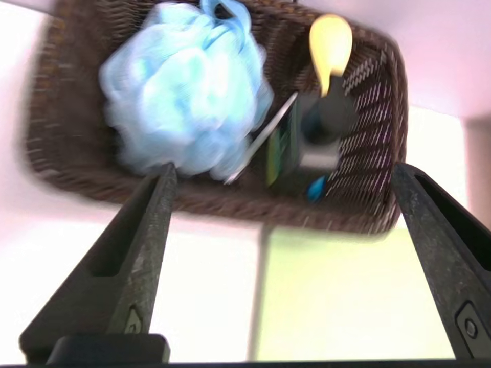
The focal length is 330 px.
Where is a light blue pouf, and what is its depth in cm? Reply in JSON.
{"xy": [183, 101], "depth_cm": 23.4}
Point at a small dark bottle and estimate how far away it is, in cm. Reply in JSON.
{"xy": [314, 148], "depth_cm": 25.8}
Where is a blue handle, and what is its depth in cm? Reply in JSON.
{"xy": [241, 18], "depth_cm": 25.8}
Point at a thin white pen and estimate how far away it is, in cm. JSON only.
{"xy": [262, 138], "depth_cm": 34.4}
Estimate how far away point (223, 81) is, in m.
0.239
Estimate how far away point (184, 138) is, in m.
0.245
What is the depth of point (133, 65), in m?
0.233
